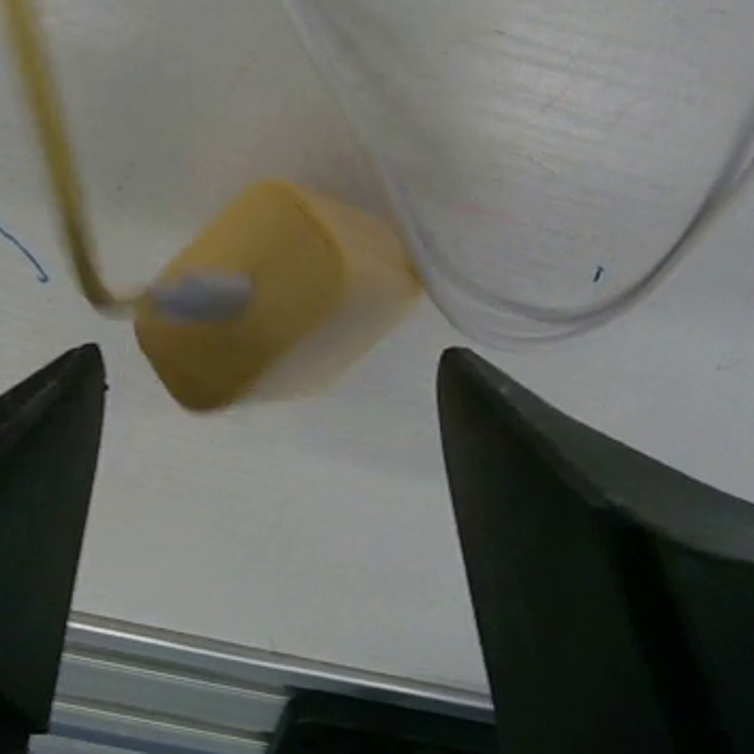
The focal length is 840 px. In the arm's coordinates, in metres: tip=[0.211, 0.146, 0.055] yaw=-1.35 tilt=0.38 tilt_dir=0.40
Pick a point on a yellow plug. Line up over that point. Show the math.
Yellow plug: at (261, 291)
Spot straight below the gripper: (287, 241)
Error right in the picture ~ -0.001 m
Error up in the picture ~ 0.019 m, ignoring height (the point only appears below the landing spot because of the viewpoint)
Picture right, in the arm's axes = (cos(yaw), sin(yaw)) = (cos(-1.35), sin(-1.35)) = (0.219, -0.976)
Picture up, in the arm's axes = (-sin(yaw), cos(yaw)) = (0.976, 0.219)
Move = error right * picture right + error up * picture up = -0.001 * (0.219, -0.976) + 0.019 * (0.976, 0.219) = (0.018, 0.005) m
New position = tip + move = (0.211, 0.146) + (0.018, 0.005) = (0.229, 0.151) m
Length of the move = sqrt(0.018**2 + 0.005**2) = 0.019 m
Lined up before moving (within 0.02 m)? 0.019 < 0.02, so yes
